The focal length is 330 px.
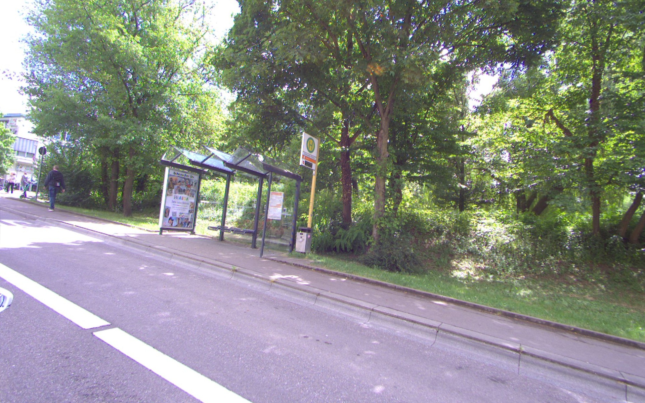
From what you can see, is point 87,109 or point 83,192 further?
point 83,192

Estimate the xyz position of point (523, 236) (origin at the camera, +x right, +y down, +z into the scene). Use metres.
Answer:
(7.48, 0.94, 12.43)

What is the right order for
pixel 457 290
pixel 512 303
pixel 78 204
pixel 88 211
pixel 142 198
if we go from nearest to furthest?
pixel 512 303, pixel 457 290, pixel 88 211, pixel 78 204, pixel 142 198

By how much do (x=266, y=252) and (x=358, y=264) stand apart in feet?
9.35

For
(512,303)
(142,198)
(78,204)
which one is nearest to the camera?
(512,303)

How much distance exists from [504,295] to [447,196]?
13432mm

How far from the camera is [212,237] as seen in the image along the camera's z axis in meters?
11.9

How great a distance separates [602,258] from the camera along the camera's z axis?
33.8ft

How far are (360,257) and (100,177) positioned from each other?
18.3 meters

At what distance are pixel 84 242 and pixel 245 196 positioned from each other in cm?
1151

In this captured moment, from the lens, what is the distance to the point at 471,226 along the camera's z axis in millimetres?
13083

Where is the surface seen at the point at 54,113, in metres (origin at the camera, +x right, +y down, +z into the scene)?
(-10.51, -3.67, 12.92)

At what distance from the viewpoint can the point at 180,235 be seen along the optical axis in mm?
11744

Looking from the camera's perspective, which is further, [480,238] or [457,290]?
[480,238]

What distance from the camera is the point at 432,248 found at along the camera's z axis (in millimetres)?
12100

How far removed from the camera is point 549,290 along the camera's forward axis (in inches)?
352

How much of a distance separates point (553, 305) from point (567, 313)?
781 millimetres

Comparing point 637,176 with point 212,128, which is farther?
point 212,128

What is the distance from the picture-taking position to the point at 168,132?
14.9 meters

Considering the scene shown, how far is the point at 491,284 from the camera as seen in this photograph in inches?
366

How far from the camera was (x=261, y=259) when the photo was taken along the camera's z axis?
8504mm

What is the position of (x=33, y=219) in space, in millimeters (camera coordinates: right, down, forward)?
(-10268, 289, 11731)

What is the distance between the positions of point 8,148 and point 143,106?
142 feet
